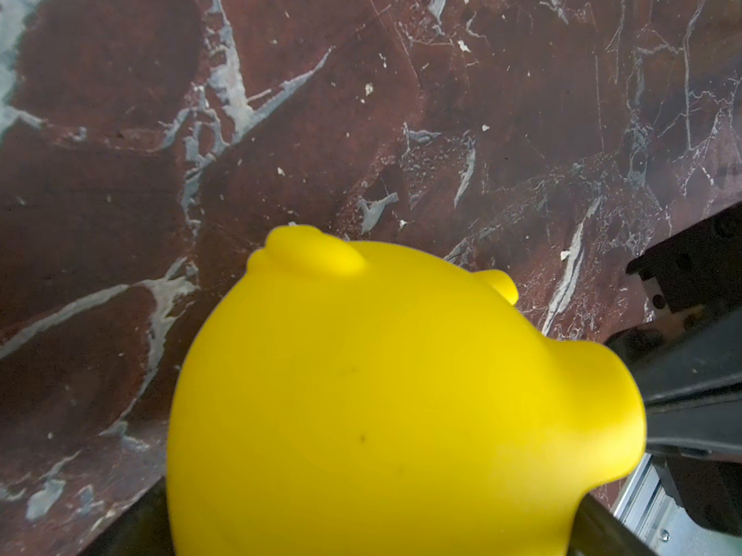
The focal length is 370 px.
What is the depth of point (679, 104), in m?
0.316
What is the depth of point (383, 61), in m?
0.174
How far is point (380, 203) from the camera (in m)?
0.179
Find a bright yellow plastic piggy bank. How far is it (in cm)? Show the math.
Pixel: (376, 367)
Edges: (171, 419), (644, 424)
Apparent span = √((644 - 171)² + (424 - 419)²) = 473 px
Physical span ≈ 9.7 cm
Depth = focal length · physical span / apparent span = 370 · 9.7 / 473 = 7.6 cm
